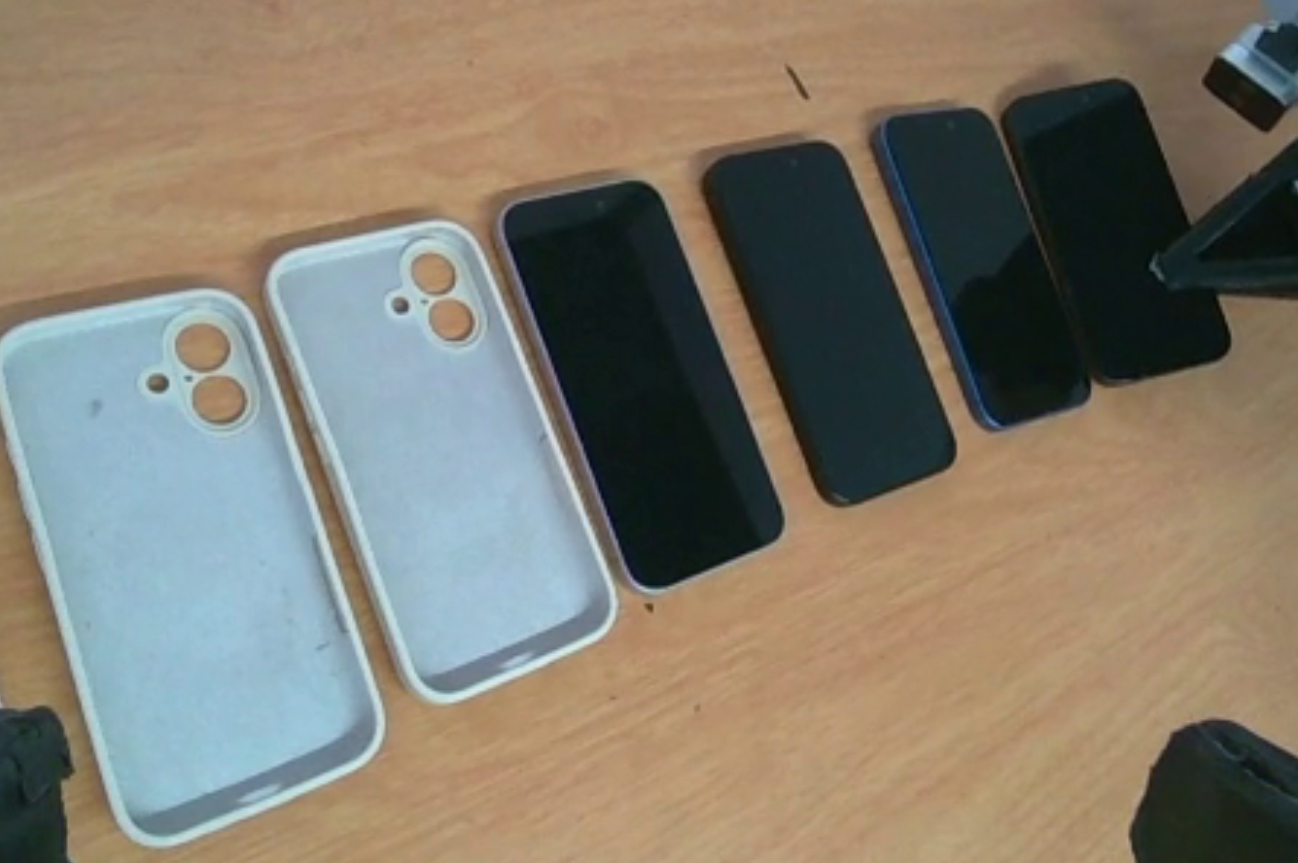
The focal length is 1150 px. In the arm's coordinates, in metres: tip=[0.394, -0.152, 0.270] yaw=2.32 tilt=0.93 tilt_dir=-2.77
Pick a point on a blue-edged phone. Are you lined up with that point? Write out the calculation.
Blue-edged phone: pixel (978, 263)
Where the gripper would land if it went straight down: (195, 815)
Error right in the picture ~ 0.297 m
Error up in the picture ~ 0.234 m
Picture right, in the arm's axes = (cos(yaw), sin(yaw)) = (cos(2.32), sin(2.32)) = (-0.681, 0.732)
Picture up, in the arm's axes = (-sin(yaw), cos(yaw)) = (-0.732, -0.681)
Move = error right * picture right + error up * picture up = 0.297 * (-0.681, 0.732) + 0.234 * (-0.732, -0.681) = (-0.374, 0.058) m
Target = tip + move = (0.394, -0.152) + (-0.374, 0.058) = (0.020, -0.094) m
Distance to move = sqrt((-0.374)**2 + 0.058**2) = 0.378 m
Lined up (within 0.02 m)? 0.378 >= 0.02, so no
